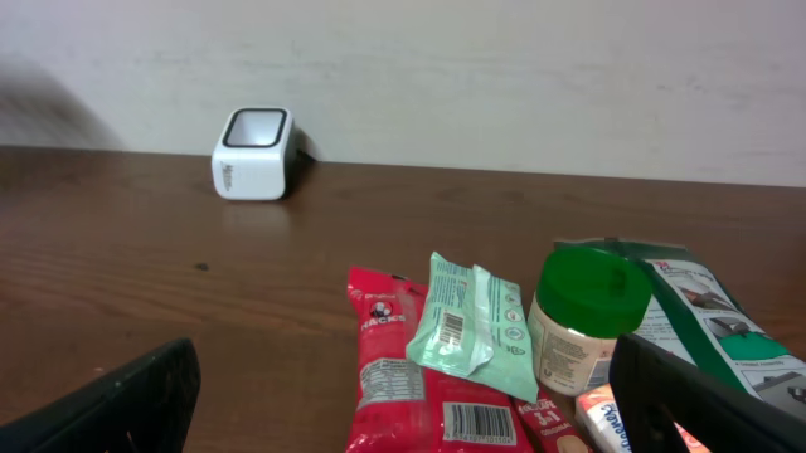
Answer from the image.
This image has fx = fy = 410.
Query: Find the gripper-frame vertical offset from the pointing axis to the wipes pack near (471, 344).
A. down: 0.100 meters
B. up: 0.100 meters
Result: A. down: 0.100 meters
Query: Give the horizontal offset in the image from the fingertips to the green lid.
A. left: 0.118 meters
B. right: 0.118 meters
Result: B. right: 0.118 meters
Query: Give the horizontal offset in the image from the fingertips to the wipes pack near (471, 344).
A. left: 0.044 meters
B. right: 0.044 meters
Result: B. right: 0.044 meters
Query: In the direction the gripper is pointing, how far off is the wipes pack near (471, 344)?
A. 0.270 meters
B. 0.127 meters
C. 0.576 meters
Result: B. 0.127 meters
